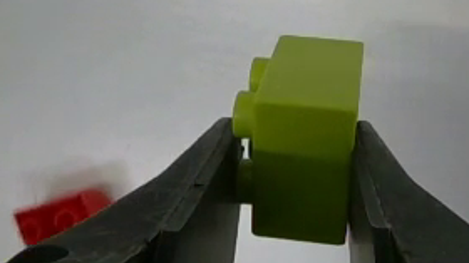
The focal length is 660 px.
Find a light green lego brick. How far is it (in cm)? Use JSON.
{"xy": [314, 97], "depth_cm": 11.8}
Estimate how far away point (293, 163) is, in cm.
12.0
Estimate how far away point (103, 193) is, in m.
0.260
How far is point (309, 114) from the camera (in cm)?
11.6
